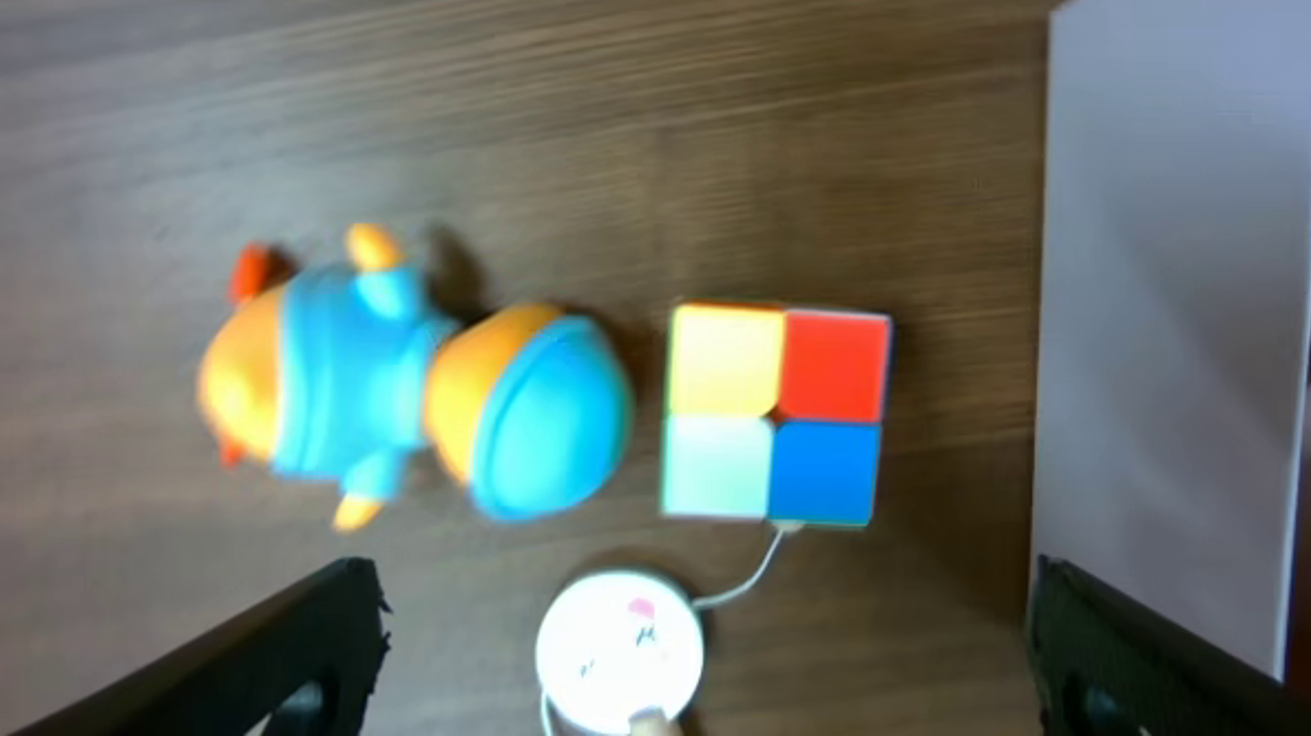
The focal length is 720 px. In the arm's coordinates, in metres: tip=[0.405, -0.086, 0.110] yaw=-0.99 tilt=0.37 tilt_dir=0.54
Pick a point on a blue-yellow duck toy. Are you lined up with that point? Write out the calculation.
Blue-yellow duck toy: at (345, 379)
Where the gripper would land: (699, 460)
Offset right in the image: about -0.084 m
Offset up in the image: about 0.017 m
Image right, in the arm's axes = (cos(yaw), sin(yaw)) = (cos(-0.99), sin(-0.99)) = (0.549, -0.836)
Image up, in the arm's axes = (-sin(yaw), cos(yaw)) = (0.836, 0.549)
Move = offset right * image right + offset up * image up = -0.084 * (0.549, -0.836) + 0.017 * (0.836, 0.549) = (-0.032, 0.080) m
New position = tip + move = (0.405, -0.086) + (-0.032, 0.080) = (0.373, -0.006) m
Distance to move = sqrt((-0.032)^2 + 0.080^2) = 0.086 m
Lined up (within 0.02 m)? 0.086 >= 0.02, so no
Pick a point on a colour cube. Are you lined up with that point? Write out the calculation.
Colour cube: at (779, 370)
Where the gripper would land: (699, 460)
Offset right in the image: about 0.017 m
Offset up in the image: about 0.021 m
Image right, in the arm's axes = (cos(yaw), sin(yaw)) = (cos(-0.99), sin(-0.99)) = (0.549, -0.836)
Image up, in the arm's axes = (-sin(yaw), cos(yaw)) = (0.836, 0.549)
Move = offset right * image right + offset up * image up = 0.017 * (0.549, -0.836) + 0.021 * (0.836, 0.549) = (0.027, -0.003) m
New position = tip + move = (0.405, -0.086) + (0.027, -0.003) = (0.432, -0.089) m
Distance to move = sqrt(0.027^2 + (-0.003)^2) = 0.027 m
Lined up (within 0.02 m)? 0.027 >= 0.02, so no
